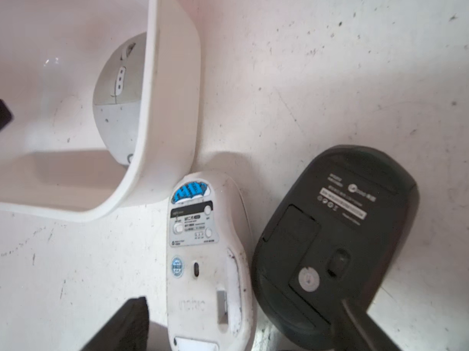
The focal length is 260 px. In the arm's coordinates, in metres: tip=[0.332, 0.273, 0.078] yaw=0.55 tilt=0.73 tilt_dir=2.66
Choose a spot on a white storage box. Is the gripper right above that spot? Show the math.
White storage box: pixel (56, 23)
Going straight down, the gripper lands at: (278, 286)
Gap right in the picture ≈ -0.230 m
Gap up in the picture ≈ 0.206 m
Picture right, in the arm's axes = (cos(yaw), sin(yaw)) = (cos(0.55), sin(0.55)) = (0.853, 0.523)
Picture up, in the arm's axes = (-sin(yaw), cos(yaw)) = (-0.523, 0.853)
Move = gap right * picture right + gap up * picture up = -0.230 * (0.853, 0.523) + 0.206 * (-0.523, 0.853) = (-0.304, 0.055) m
Goal = tip + move = (0.332, 0.273) + (-0.304, 0.055) = (0.028, 0.328) m
Distance to move = sqrt((-0.304)^2 + 0.055^2) = 0.309 m
Lined up (within 0.02 m)? 0.309 >= 0.02, so no
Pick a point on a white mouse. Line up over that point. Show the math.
White mouse: pixel (207, 272)
Going straight down, the gripper lands at: (278, 286)
Gap right in the picture ≈ -0.039 m
Gap up in the picture ≈ 0.003 m
Picture right, in the arm's axes = (cos(yaw), sin(yaw)) = (cos(0.55), sin(0.55)) = (0.853, 0.523)
Picture up, in the arm's axes = (-sin(yaw), cos(yaw)) = (-0.523, 0.853)
Move = gap right * picture right + gap up * picture up = -0.039 * (0.853, 0.523) + 0.003 * (-0.523, 0.853) = (-0.035, -0.018) m
Goal = tip + move = (0.332, 0.273) + (-0.035, -0.018) = (0.297, 0.255) m
Distance to move = sqrt((-0.035)^2 + (-0.018)^2) = 0.039 m
Lined up to begin with (within 0.02 m)? 0.039 >= 0.02, so no
